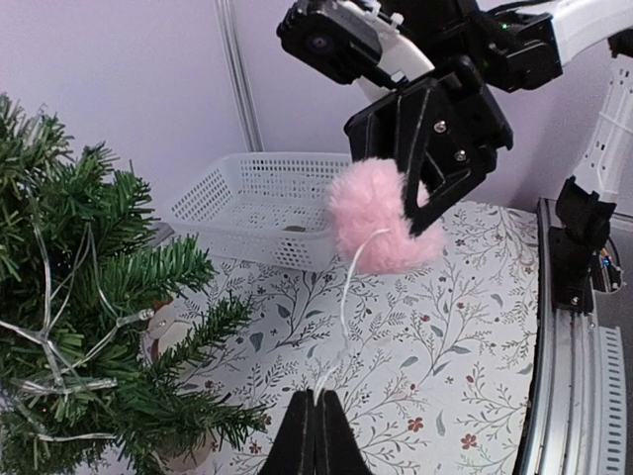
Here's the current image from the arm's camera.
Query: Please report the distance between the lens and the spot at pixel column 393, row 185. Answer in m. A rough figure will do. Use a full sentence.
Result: From the viewpoint of this photo, the spot at pixel column 393, row 185 is 0.14 meters away.
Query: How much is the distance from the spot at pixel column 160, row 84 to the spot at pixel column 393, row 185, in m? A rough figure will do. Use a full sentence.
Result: Taking depth into account, the spot at pixel column 160, row 84 and the spot at pixel column 393, row 185 are 0.66 meters apart.
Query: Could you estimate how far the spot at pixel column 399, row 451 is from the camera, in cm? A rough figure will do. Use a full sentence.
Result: The distance from the camera to the spot at pixel column 399, row 451 is 29 centimeters.
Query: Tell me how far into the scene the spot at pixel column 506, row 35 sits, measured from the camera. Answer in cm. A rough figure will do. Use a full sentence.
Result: The spot at pixel column 506, row 35 is at a depth of 21 centimeters.
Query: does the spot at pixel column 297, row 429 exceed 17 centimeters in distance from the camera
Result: No.
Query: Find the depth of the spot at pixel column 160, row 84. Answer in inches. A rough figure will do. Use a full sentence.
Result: In this image, the depth of the spot at pixel column 160, row 84 is roughly 24 inches.
